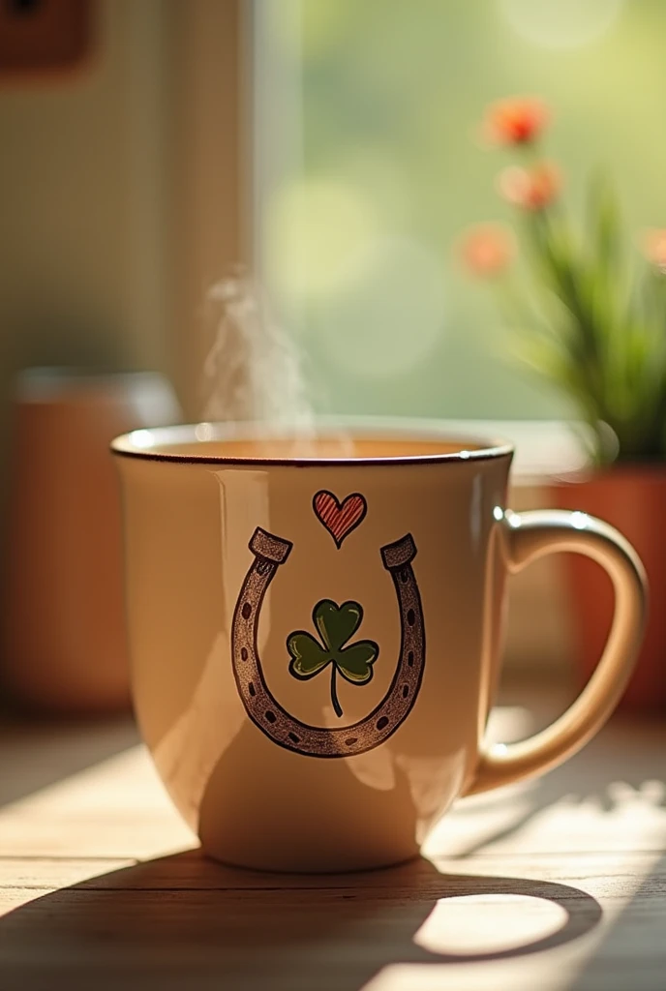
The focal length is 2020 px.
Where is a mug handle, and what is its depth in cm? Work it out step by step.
Location: (615, 654)
Opposite edges: (547, 769), (596, 520)
Size in pixels = √((596 - 547)² + (769 - 520)²) = 254 px
True size ≈ 6.0 cm
Distance from the camera = focal length · true size / size in pixels = 2020 · 6.0 / 254 = 47.7 cm
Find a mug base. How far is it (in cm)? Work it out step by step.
Location: (309, 868)
Opposite edges: (204, 856), (418, 858)
Size in pixels = √((418 - 204)² + (858 - 856)²) = 214 px
True size ≈ 4.9 cm
Distance from the camera = focal length · true size / size in pixels = 2020 · 4.9 / 214 = 46.3 cm
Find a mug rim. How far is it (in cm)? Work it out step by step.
Location: (322, 429)
Opposite edges: (111, 444), (509, 441)
Size in pixels = √((509 - 111)² + (444 - 441)²) = 398 px
True size ≈ 9.9 cm
Distance from the camera = focal length · true size / size in pixels = 2020 · 9.9 / 398 = 50.2 cm
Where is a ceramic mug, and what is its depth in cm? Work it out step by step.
Location: (339, 634)
Opposite edges: (129, 607), (628, 670)
Size in pixels = √((628 - 129)² + (670 - 607)²) = 503 px
True size ≈ 11.3 cm
Distance from the camera = focal length · true size / size in pixels = 2020 · 11.3 / 503 = 45.4 cm
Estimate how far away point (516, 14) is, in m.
0.715
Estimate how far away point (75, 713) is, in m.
0.616
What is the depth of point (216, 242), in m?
0.694
